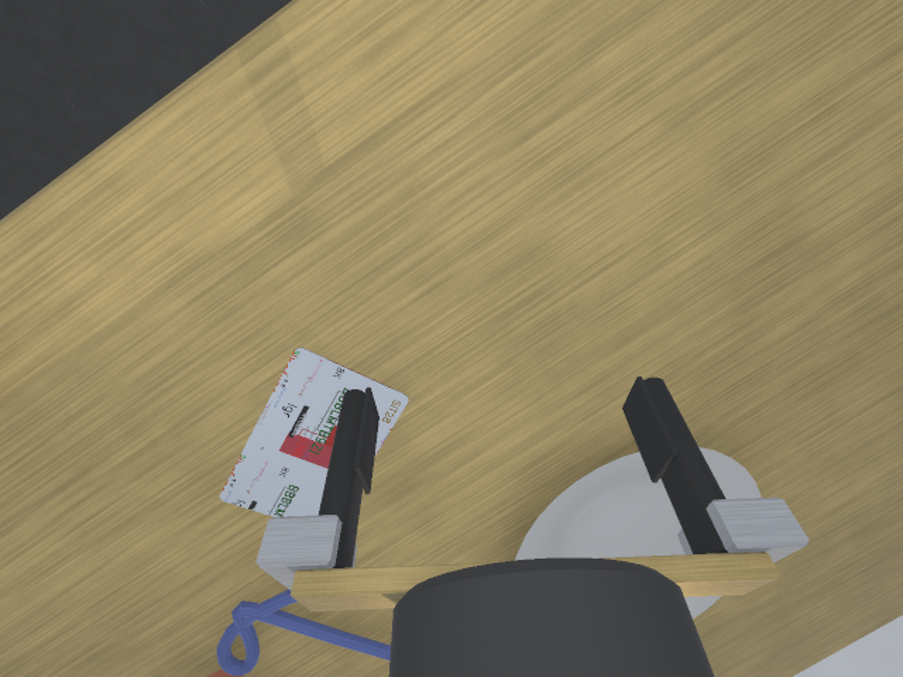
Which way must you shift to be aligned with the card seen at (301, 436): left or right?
left
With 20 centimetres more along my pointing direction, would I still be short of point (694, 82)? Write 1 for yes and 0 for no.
0
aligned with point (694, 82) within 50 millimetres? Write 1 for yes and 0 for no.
0
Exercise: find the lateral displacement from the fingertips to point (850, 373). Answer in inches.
8.0 inches to the right
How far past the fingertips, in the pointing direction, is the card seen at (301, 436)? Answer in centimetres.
about 0.7 centimetres
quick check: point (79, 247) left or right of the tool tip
left
